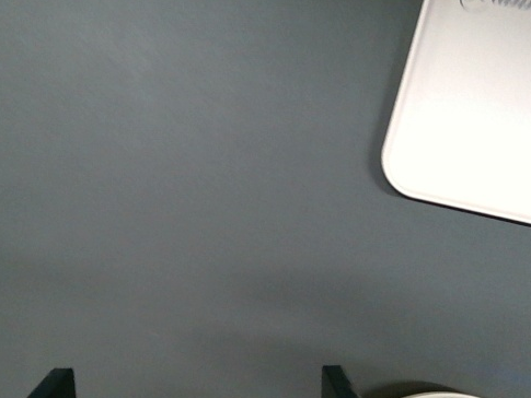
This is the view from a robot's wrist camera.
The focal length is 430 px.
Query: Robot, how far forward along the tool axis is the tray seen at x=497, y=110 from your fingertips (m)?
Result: Approximately 0.200 metres.
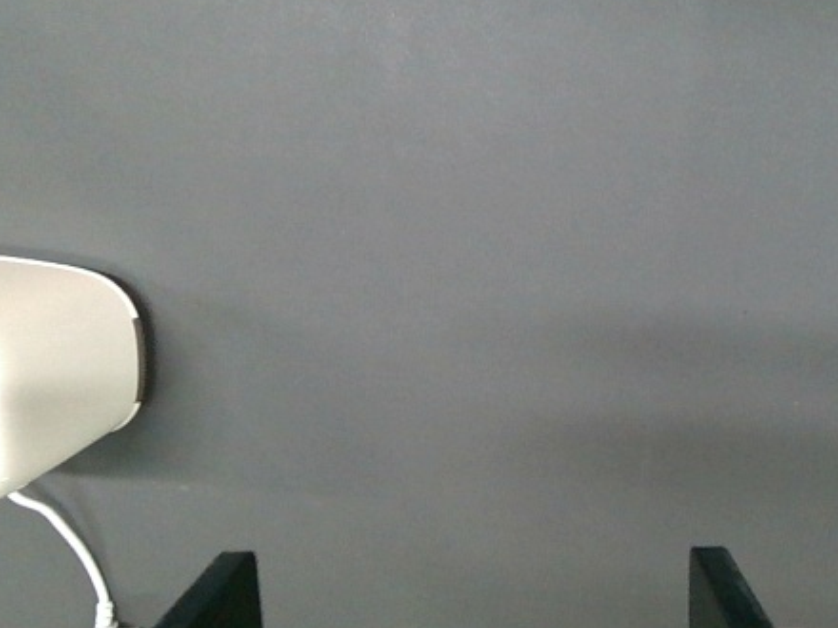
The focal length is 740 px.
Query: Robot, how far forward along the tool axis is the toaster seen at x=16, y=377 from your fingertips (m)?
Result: Approximately 0.280 metres.
